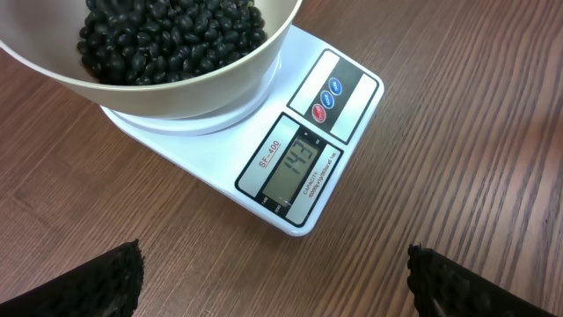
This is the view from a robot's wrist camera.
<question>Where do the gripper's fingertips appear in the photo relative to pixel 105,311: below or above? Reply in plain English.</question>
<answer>In the photo, the gripper's fingertips are above pixel 105,311.</answer>
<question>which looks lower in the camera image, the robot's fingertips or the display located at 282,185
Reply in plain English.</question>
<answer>The robot's fingertips are lower in the camera image.</answer>
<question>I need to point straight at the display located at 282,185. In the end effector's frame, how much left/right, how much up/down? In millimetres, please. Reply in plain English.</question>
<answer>To center the display located at 282,185 on the tool axis, the gripper moves 1 mm right and 34 mm down.</answer>
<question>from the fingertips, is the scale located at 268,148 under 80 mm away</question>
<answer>Nope</answer>
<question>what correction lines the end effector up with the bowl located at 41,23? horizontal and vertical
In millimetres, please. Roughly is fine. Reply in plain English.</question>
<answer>Relative to where the gripper currently aims, the bowl lies 143 mm left and 71 mm up.</answer>
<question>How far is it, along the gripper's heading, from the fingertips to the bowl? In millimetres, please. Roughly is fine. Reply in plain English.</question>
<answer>Along the tool axis, the bowl sits beyond the tool tip by 116 mm.</answer>
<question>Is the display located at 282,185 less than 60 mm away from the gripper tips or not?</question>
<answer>Nope</answer>
